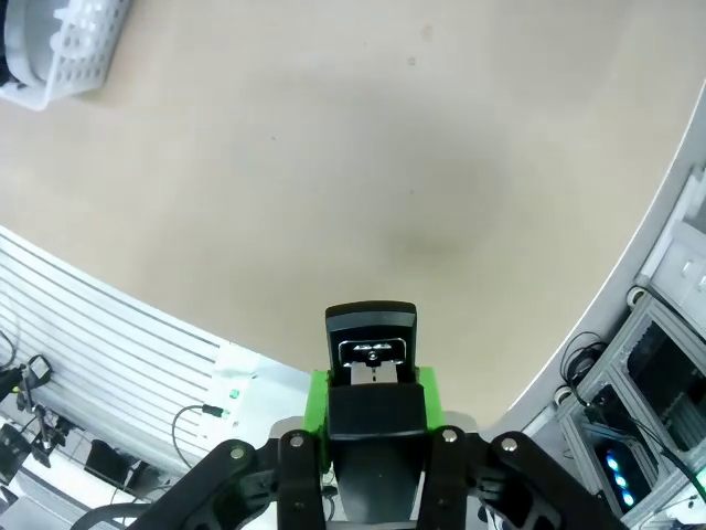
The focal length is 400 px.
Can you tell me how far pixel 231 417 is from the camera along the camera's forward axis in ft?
1.509

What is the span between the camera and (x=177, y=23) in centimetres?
22.5

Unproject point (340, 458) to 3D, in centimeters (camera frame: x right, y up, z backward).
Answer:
(-0.4, -5.8, -11.5)

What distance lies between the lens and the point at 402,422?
4.50 inches

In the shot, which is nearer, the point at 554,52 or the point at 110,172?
the point at 554,52

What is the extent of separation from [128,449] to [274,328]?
57.4 centimetres

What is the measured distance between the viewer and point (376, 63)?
0.234m

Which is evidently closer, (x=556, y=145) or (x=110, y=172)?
(x=556, y=145)

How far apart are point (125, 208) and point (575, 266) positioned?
0.371m

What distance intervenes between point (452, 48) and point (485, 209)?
0.115 meters

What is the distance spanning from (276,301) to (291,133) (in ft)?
0.438

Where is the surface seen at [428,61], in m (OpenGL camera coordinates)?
(0.050, 0.139, -0.231)

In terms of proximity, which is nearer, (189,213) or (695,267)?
(189,213)

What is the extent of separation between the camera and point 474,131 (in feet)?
0.817

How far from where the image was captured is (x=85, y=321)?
511mm

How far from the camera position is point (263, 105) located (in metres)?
0.251

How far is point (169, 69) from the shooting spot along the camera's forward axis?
24.0 centimetres

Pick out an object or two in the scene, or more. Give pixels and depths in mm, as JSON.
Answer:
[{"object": "black stapler", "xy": [372, 337], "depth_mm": 140}, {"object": "ribbed white rail", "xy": [100, 320], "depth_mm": 505}]
